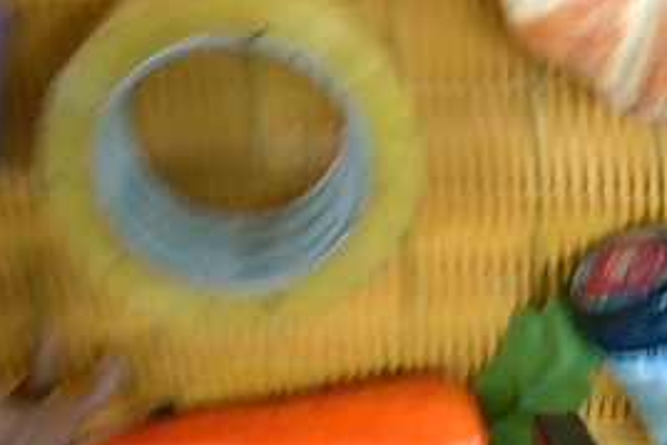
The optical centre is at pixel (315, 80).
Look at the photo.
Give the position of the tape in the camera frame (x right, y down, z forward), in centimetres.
[-4.0, 5.6, 30.3]
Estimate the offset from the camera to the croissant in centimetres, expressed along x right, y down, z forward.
[9.9, -2.1, 27.6]
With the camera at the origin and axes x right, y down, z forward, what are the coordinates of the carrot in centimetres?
[2.8, 12.6, 33.4]
